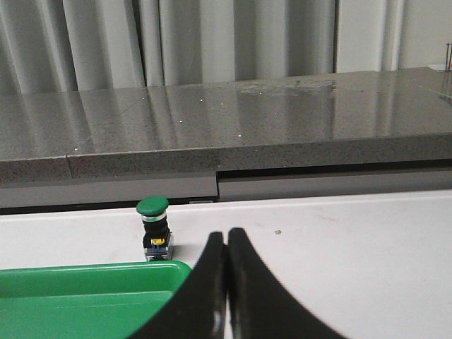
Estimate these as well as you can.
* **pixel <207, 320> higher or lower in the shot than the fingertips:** lower
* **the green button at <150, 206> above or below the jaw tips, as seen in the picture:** above
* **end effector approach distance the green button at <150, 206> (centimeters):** 26.9
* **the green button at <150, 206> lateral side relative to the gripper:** left
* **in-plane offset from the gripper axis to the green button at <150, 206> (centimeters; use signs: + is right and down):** [-9.2, 12.4]
